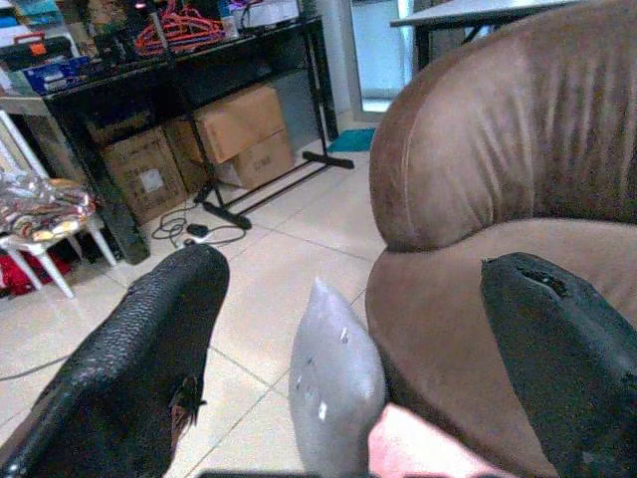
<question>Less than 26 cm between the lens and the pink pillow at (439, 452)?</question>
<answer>No.</answer>
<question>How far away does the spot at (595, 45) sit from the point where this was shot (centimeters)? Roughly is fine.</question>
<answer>Approximately 71 cm.</answer>
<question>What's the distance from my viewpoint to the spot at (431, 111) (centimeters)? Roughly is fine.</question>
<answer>Approximately 72 cm.</answer>
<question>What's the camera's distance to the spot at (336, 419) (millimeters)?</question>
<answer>Approximately 588 mm.</answer>
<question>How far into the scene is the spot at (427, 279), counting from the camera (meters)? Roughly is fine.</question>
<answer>Approximately 0.70 m.</answer>
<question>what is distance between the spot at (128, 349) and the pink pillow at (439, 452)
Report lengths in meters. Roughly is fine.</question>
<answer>Approximately 0.53 m.</answer>
